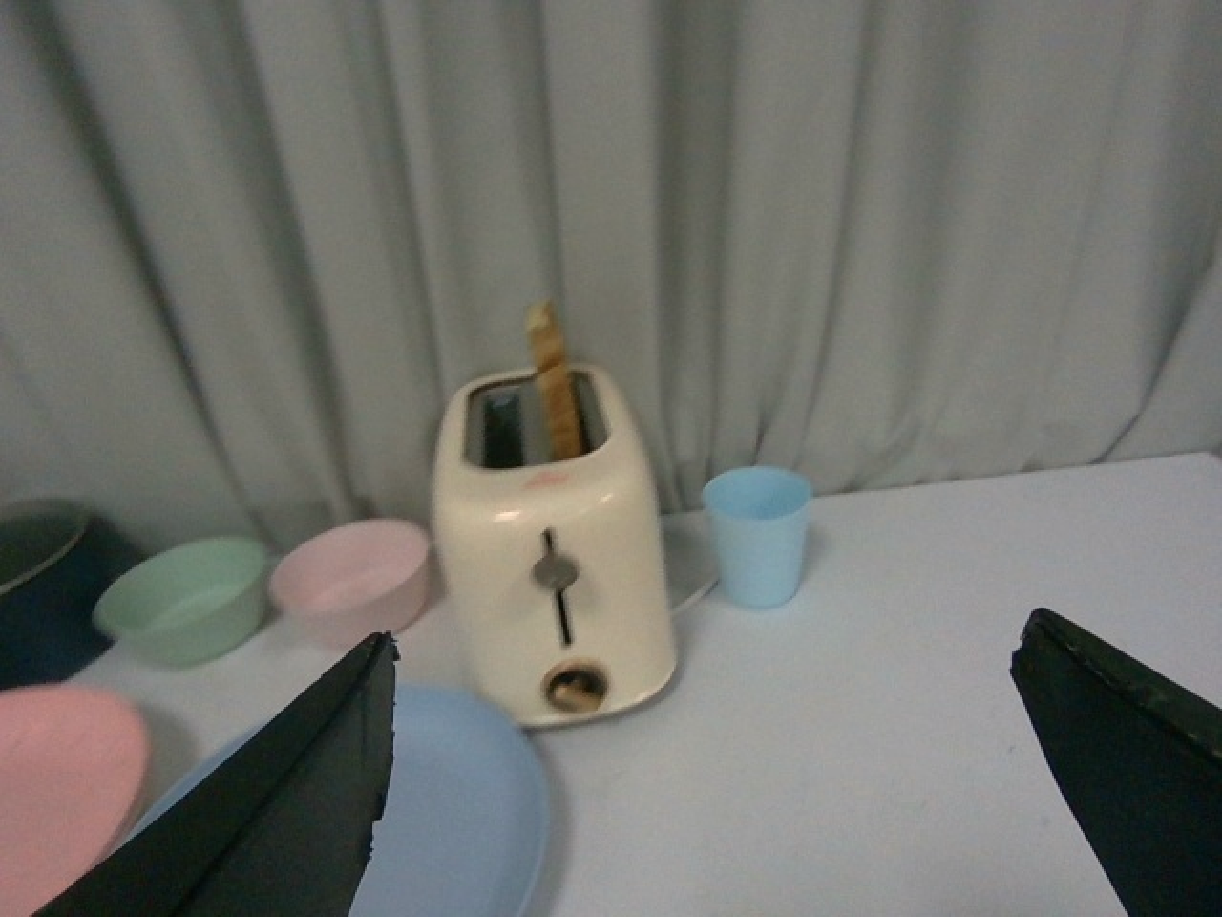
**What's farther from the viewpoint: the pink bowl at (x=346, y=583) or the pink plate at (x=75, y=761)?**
The pink bowl

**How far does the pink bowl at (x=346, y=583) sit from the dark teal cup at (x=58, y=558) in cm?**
20.0 cm

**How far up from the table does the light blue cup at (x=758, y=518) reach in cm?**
8.0 cm

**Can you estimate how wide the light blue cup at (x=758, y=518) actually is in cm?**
6.4 cm

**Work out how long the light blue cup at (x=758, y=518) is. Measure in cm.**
10.1 cm

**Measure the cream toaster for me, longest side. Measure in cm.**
25.0 cm

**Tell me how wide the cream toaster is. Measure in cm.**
12.2 cm

